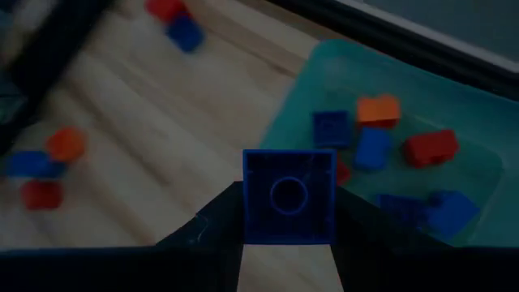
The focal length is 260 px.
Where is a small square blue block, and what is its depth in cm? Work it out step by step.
Pixel: (184, 32)
Edges: (173, 21), (198, 45)
Apparent span = √((198 - 173)² + (45 - 21)²) = 35 px
True span ≈ 4.0 cm
Distance = focal length × true span / apparent span = 260 × 4.0 / 35 = 29.7 cm
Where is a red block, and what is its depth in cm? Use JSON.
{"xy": [430, 148], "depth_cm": 20.3}
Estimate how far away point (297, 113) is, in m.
0.23
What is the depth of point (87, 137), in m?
0.35
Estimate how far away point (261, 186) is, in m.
0.09
